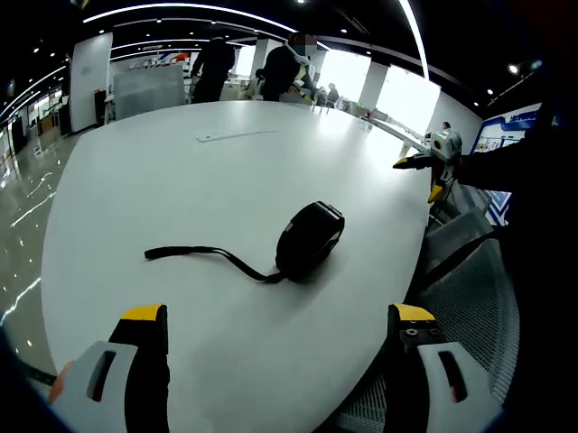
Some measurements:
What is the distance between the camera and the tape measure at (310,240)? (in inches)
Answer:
Roughly 7.5 inches
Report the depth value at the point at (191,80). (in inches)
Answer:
Roughly 80.4 inches
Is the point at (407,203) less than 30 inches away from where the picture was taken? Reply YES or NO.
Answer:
YES
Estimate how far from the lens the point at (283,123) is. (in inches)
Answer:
Roughly 30.3 inches
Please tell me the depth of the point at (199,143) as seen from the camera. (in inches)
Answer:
Roughly 17.9 inches
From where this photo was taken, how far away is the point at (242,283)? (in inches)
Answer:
Roughly 8.2 inches
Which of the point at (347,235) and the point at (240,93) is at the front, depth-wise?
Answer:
The point at (347,235)
